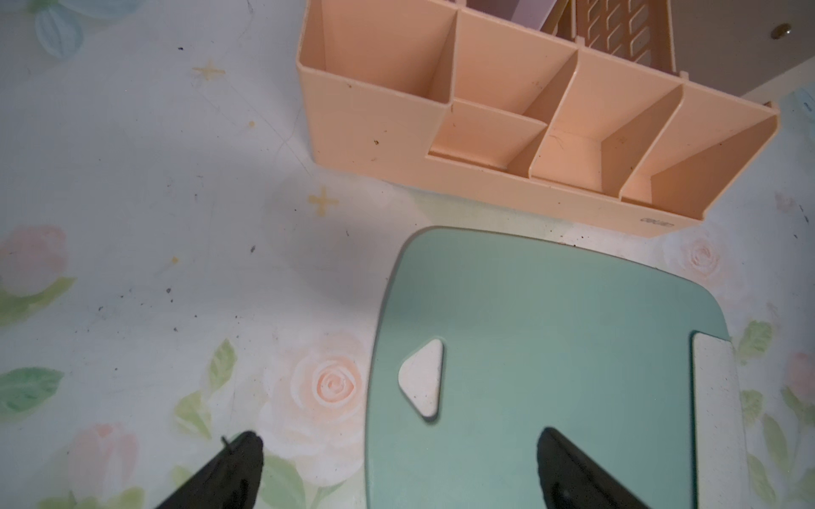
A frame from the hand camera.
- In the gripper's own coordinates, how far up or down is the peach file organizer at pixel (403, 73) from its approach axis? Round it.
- The up/down offset of the peach file organizer at pixel (403, 73) from the tool axis, in the gripper's frame, is 11 centimeters up.
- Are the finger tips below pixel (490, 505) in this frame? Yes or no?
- No.
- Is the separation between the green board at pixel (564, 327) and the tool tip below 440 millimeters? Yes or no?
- Yes
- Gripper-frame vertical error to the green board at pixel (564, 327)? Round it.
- The up/down move of the end effector in its own frame that lines it up with the green board at pixel (564, 327) is 7 centimeters down.
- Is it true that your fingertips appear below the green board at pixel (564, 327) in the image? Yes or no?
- Yes.
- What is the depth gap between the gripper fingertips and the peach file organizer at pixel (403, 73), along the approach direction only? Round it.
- The gripper's remaining advance to be level with the peach file organizer at pixel (403, 73) is 19 centimeters.
